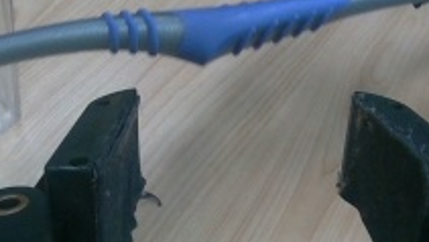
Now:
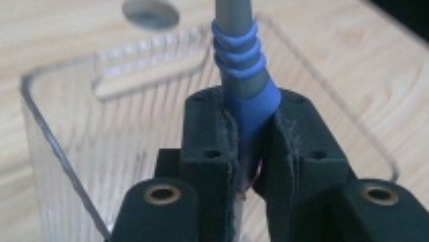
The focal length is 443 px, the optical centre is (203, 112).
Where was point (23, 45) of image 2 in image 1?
out of view
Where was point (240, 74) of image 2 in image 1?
moved
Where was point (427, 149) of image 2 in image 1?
out of view
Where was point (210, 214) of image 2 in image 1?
on the gripper
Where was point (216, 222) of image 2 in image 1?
on the gripper
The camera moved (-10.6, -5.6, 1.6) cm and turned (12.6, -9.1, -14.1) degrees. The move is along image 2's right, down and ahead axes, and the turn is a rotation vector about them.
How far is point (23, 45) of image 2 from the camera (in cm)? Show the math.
Match in image 1: out of view, so can't triangulate
Estimated depth: about 31.3 cm
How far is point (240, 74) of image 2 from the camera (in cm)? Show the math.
Match in image 1: it moved, so can't triangulate
Estimated depth: about 9.2 cm
